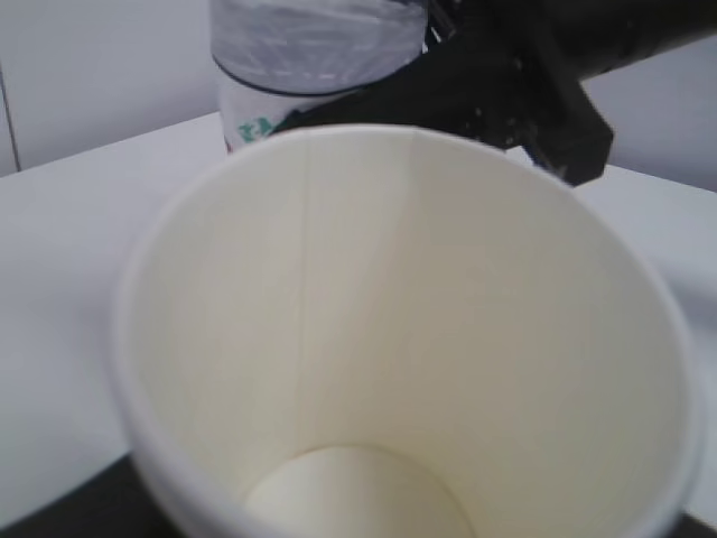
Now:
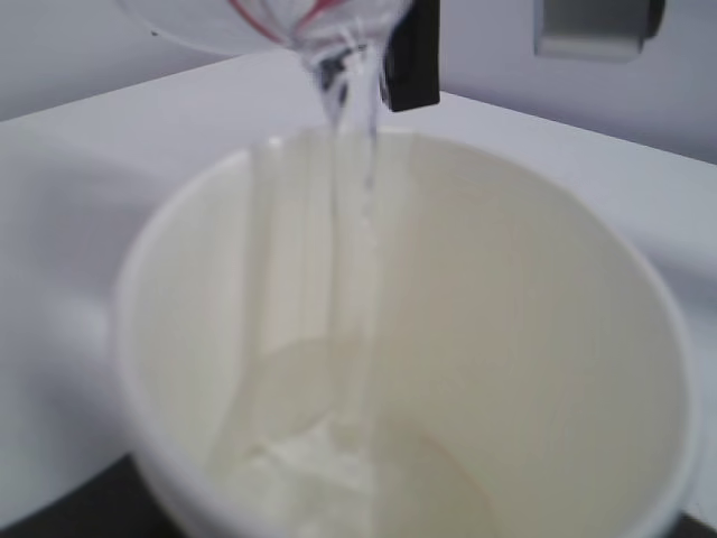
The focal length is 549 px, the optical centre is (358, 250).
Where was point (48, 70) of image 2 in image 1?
[98, 112]
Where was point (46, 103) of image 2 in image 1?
[95, 143]
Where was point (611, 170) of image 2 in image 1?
[627, 202]
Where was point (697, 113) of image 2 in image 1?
[708, 147]
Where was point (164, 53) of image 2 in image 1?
[200, 95]
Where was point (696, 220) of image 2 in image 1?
[712, 249]
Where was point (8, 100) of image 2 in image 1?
[61, 140]
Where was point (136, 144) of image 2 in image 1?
[181, 180]
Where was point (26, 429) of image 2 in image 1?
[111, 443]
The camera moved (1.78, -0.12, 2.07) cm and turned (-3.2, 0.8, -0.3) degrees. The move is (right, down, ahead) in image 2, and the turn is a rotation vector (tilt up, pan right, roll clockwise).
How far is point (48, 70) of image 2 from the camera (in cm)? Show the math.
Same point in image 1: (98, 112)
Lens distortion: small
With the camera's turn undone = (98, 112) rotated by (3.2, -0.8, 0.3) degrees = (85, 76)
Shift in x = 85 - 48 = 37 px
Pixels from centre = 85 - 358 = -273 px
Depth = (focal length × move right - pixels from centre × move ahead) / shift = (549 × 1.78 - (-273) × 2.07) / 37 = (977.22 - (-565.11)) / 37 = 1542.33 / 37 = 41.7 cm
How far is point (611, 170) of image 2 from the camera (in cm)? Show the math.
Same point in image 1: (627, 202)
Lens distortion: small
With the camera's turn undone = (627, 202) rotated by (3.2, -0.8, 0.3) degrees = (620, 173)
Shift in x = 620 - 611 = 9 px, too small to triangulate
Depth by eye ≈ 48.3 cm
